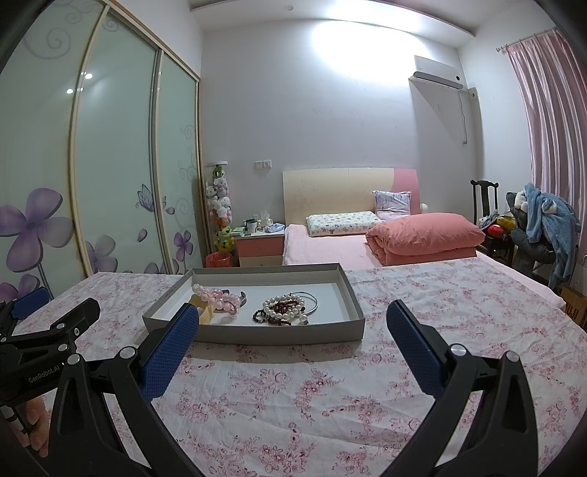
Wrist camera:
Figure out the depth difference between the point at (325, 147) and the closer point at (294, 324)
Options: 305 centimetres | 185 centimetres
Answer: 185 centimetres
Say the depth of the point at (438, 145).
Options: 212 centimetres | 137 centimetres
Answer: 212 centimetres
In three-dimensional space, how far apart are the point at (438, 145) and the point at (325, 147)?
Options: 140 centimetres | 203 centimetres | 294 centimetres
Answer: 140 centimetres
Which is nearer to the camera, would you say: the point at (246, 168) or the point at (172, 196)?
Options: the point at (172, 196) | the point at (246, 168)
Answer: the point at (172, 196)
Can you measure the point at (172, 196) to the point at (294, 324)?
Options: 42 centimetres | 85 centimetres | 175 centimetres
Answer: 175 centimetres
Is the point at (156, 143) set back farther from the camera than the point at (246, 222)?
Options: No | Yes
Answer: No
